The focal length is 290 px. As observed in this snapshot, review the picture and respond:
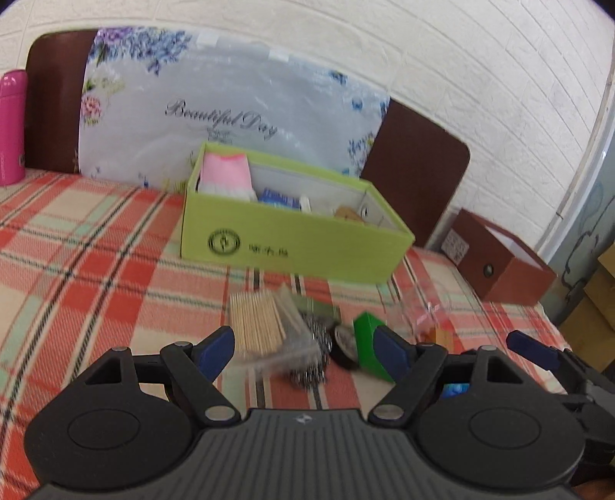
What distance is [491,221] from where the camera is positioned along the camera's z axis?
0.596m

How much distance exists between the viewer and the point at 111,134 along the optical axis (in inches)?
13.49

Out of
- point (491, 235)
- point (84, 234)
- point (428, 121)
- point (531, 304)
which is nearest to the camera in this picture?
point (84, 234)

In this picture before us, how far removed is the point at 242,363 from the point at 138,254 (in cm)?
16.9

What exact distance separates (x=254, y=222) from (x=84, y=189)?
29.5 centimetres

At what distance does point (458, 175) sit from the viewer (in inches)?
19.12

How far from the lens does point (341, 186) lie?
1.487 feet

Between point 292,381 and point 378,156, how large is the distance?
0.376m

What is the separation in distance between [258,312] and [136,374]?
0.608 feet

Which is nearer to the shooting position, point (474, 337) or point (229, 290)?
point (229, 290)

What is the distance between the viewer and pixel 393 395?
0.067 metres

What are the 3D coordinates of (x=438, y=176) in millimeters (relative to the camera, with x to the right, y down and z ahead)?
(257, -158, 482)

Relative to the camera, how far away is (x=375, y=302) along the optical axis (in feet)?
1.203

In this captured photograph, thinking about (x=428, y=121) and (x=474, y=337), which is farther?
(x=428, y=121)

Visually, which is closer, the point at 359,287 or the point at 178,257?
the point at 178,257

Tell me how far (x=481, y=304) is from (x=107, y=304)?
570mm

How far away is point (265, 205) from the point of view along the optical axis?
0.277m

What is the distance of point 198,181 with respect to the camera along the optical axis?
34.5cm

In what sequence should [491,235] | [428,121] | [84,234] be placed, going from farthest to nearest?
[491,235], [428,121], [84,234]

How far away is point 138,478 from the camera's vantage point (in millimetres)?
35

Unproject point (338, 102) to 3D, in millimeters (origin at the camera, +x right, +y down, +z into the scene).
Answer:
(54, -238, 383)

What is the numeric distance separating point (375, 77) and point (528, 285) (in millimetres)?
517

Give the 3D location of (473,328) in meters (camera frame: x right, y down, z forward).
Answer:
(0.275, 0.110, 0.393)
